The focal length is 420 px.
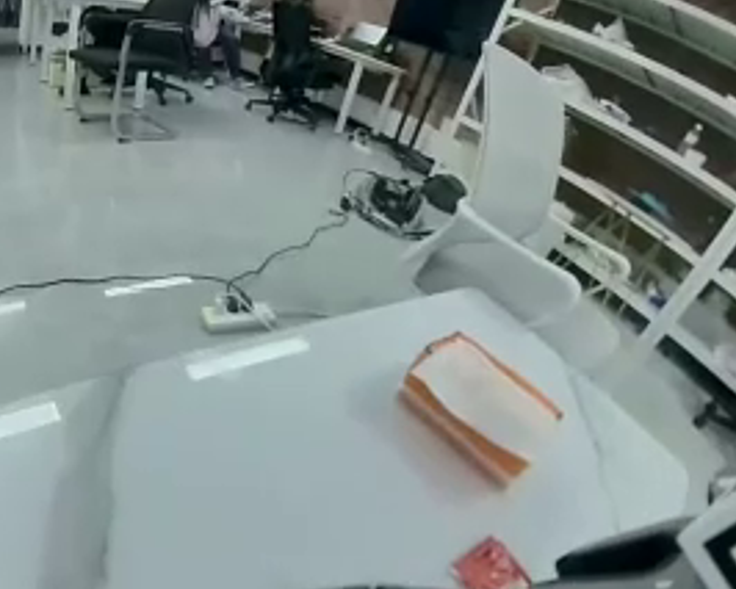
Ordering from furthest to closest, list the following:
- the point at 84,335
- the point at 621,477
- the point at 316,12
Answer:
the point at 316,12 → the point at 84,335 → the point at 621,477

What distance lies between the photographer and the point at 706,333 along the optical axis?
7.826 feet

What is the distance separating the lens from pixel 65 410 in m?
0.29

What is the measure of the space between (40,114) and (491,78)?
2707 mm

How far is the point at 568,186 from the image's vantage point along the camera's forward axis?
2943 mm

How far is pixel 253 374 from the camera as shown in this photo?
39.7cm

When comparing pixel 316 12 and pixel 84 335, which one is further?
pixel 316 12

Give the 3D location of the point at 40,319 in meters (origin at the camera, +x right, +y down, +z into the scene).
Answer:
(-0.821, 0.029, 0.898)

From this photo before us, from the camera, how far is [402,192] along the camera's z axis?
2.37 m

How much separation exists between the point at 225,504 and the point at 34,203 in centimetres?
163.8

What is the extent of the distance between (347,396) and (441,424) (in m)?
0.10

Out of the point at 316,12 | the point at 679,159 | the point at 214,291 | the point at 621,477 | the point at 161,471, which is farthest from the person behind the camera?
the point at 316,12

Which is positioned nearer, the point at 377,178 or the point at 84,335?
the point at 84,335

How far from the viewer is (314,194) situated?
7.358 feet

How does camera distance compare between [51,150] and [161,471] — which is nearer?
[161,471]

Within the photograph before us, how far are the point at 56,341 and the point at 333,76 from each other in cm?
375.1

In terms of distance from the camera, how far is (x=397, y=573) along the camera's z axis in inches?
10.51

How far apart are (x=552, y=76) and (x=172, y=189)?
2.42 m

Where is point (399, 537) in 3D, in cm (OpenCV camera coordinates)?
(2.6, 19.4, 29.6)

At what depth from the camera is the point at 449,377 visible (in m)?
0.39

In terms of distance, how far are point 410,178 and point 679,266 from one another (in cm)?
205.2

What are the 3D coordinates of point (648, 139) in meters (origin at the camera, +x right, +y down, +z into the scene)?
(1.607, -0.963, 2.179)

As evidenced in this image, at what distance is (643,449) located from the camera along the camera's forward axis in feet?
1.76
